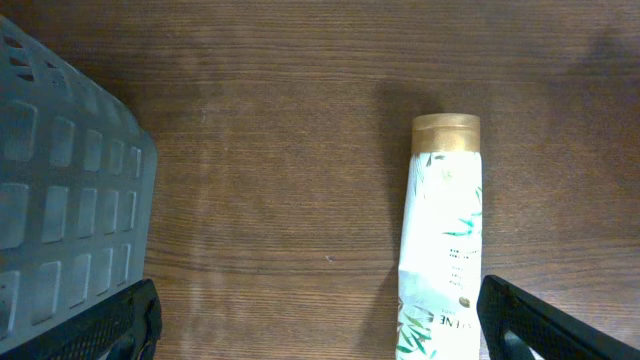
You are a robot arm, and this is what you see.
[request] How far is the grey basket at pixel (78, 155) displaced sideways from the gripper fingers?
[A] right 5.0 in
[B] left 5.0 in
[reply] [B]
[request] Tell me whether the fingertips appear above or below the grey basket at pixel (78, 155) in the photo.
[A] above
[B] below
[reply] [B]
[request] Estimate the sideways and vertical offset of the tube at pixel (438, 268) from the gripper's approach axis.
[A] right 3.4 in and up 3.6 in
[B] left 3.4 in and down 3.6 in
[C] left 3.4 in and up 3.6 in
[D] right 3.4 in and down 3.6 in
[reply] [D]
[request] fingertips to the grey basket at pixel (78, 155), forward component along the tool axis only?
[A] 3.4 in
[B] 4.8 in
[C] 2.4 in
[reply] [A]
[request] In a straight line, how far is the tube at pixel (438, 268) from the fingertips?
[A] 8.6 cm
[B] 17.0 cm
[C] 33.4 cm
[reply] [B]
